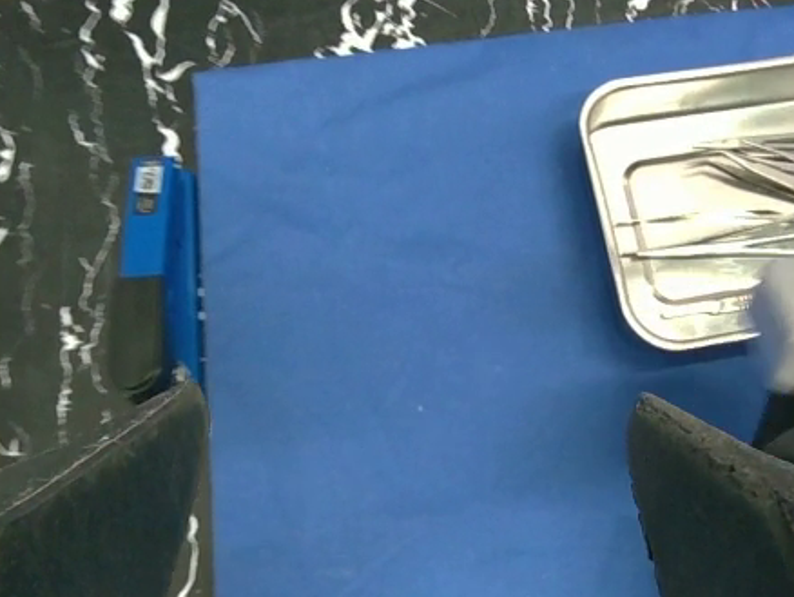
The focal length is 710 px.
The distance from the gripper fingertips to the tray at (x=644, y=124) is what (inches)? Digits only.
14.0
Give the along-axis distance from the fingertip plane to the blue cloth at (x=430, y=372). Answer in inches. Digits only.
6.1
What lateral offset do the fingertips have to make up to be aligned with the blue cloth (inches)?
0.3 right
